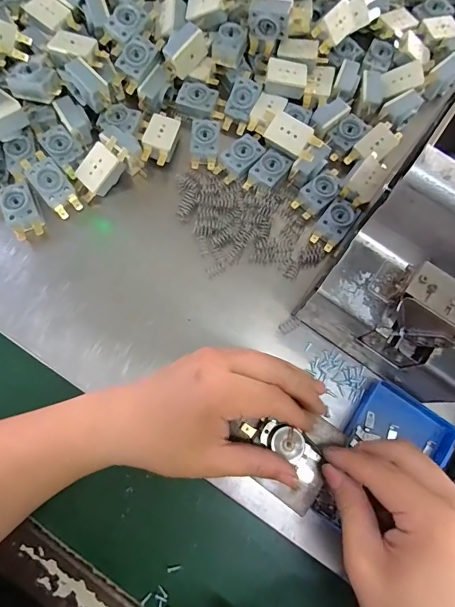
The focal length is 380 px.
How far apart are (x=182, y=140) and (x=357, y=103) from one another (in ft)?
0.583

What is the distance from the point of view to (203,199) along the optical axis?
345 mm

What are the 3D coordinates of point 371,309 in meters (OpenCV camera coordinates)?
(0.094, 0.004, 0.247)

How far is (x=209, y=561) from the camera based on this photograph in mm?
298

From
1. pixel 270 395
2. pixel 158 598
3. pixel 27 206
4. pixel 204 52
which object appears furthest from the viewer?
pixel 204 52

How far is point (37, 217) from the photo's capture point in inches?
12.96

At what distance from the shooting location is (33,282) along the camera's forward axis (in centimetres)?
32.7

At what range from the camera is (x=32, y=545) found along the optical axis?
0.291 metres

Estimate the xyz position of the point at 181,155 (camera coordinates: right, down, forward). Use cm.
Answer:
(-4.6, -14.6, 37.4)

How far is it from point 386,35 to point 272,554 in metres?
0.500

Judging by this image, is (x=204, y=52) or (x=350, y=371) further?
(x=204, y=52)

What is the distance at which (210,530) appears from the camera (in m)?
0.303

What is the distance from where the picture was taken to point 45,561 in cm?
28.8

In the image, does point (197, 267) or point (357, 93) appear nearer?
point (197, 267)

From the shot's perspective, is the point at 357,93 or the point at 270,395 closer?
the point at 270,395

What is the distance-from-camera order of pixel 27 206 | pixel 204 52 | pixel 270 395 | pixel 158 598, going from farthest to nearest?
1. pixel 204 52
2. pixel 27 206
3. pixel 158 598
4. pixel 270 395

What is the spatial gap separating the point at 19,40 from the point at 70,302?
0.844ft

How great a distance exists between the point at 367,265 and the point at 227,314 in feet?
0.406

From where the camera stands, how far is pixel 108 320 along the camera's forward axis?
1.058 feet

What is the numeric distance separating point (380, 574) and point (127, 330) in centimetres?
23.8

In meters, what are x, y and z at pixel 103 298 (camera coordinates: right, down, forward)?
(-0.107, -0.004, 0.325)

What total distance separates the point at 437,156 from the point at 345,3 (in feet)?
0.869

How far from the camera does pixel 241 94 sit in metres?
0.359
